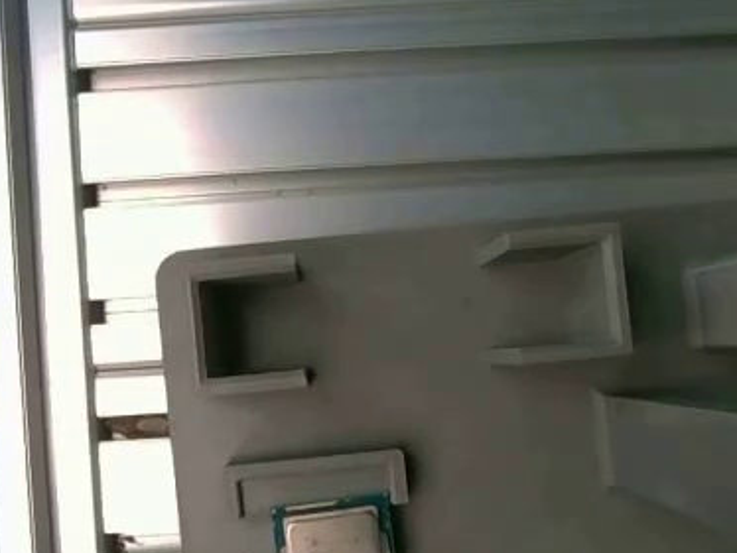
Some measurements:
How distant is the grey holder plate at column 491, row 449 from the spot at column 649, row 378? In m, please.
roughly 0.058 m
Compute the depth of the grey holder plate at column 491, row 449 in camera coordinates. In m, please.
roughly 0.258 m
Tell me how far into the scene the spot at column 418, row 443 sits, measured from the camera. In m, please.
roughly 0.257 m
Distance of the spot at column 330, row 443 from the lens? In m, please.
roughly 0.255 m
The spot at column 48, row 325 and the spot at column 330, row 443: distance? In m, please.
roughly 0.104 m
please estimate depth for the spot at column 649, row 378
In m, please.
roughly 0.263 m
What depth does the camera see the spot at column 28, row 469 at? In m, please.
roughly 0.254 m
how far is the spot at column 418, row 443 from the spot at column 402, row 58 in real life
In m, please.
roughly 0.132 m
